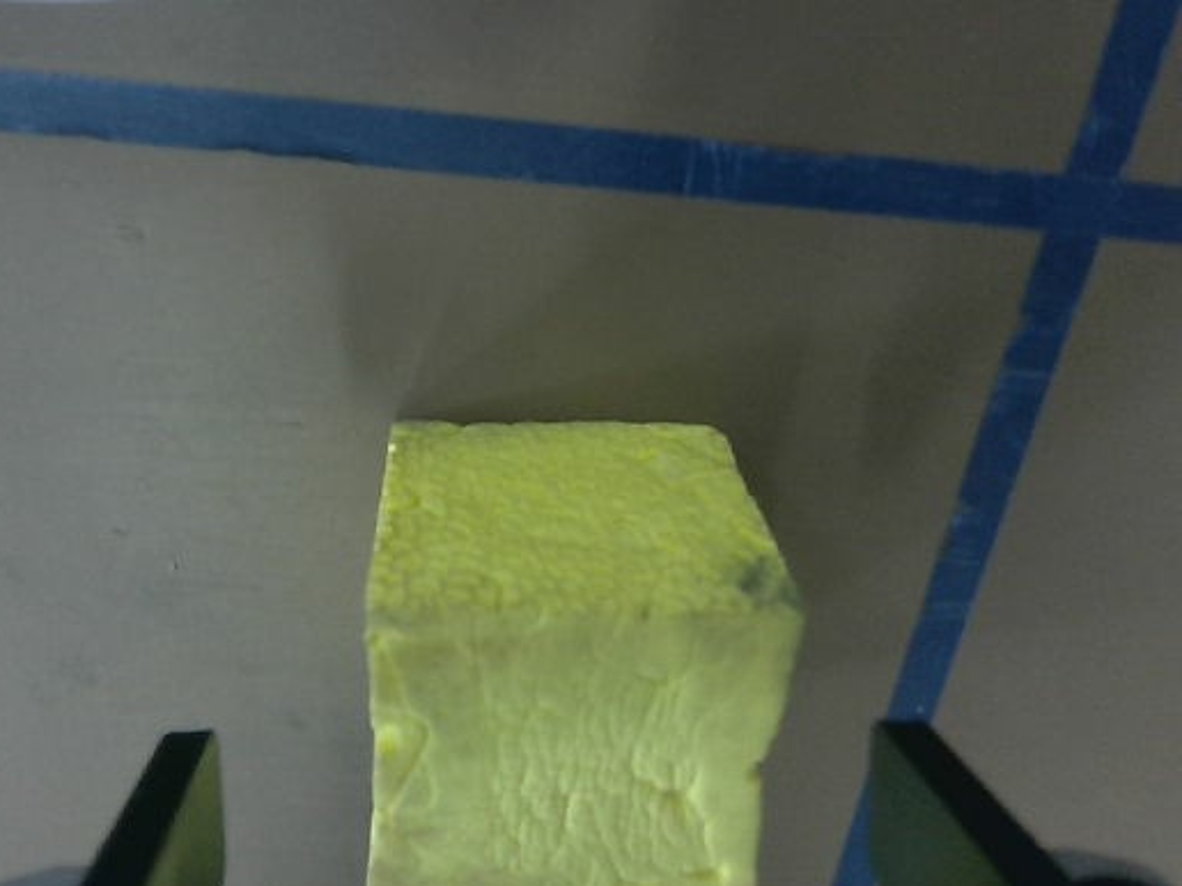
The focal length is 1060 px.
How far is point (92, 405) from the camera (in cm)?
19.1
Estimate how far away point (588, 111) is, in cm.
17.1
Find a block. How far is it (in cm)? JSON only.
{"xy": [581, 602], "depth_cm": 14.1}
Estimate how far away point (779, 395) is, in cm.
19.1
